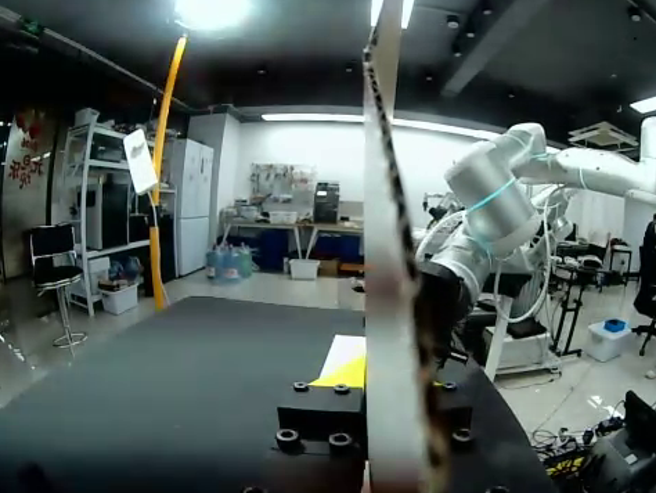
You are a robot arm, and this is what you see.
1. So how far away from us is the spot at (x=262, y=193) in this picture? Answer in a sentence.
It's 16.7 feet away.
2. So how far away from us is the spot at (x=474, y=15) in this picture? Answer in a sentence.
It's 7.1 feet away.
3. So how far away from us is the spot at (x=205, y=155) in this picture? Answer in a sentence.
It's 14.0 feet away.
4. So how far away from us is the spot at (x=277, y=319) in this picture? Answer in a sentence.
It's 2.0 feet away.
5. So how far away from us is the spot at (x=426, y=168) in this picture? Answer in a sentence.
It's 15.7 feet away.
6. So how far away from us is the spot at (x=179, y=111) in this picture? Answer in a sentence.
It's 14.7 feet away.
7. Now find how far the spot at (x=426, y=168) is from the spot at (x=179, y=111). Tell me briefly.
Around 15.3 feet.
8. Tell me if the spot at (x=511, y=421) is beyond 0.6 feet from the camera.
Yep.
